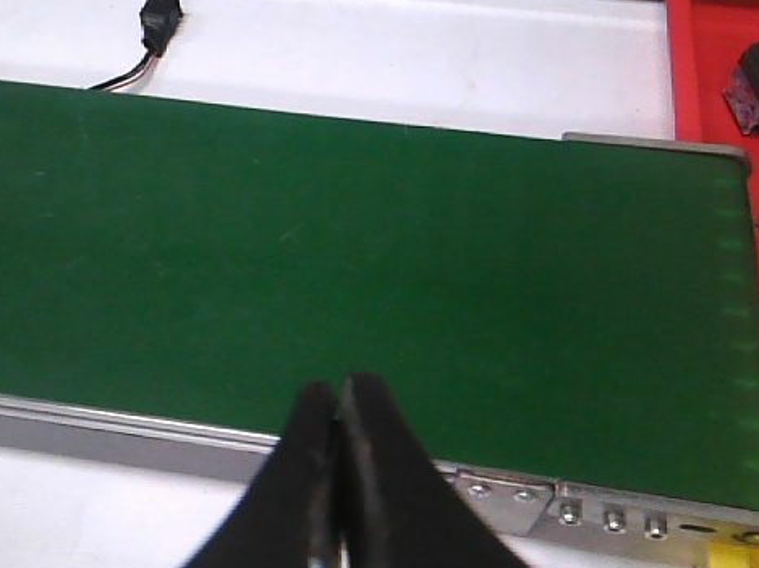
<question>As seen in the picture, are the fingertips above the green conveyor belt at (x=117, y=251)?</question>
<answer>No</answer>
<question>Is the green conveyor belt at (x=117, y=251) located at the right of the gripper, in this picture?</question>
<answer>No</answer>
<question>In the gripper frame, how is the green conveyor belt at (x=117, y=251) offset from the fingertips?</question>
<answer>Left: 9.3 centimeters, down: 5.4 centimeters, forward: 20.3 centimeters</answer>
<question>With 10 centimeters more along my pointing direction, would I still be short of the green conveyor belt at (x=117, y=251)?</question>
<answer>Yes</answer>
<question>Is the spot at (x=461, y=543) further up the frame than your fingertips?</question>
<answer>No</answer>
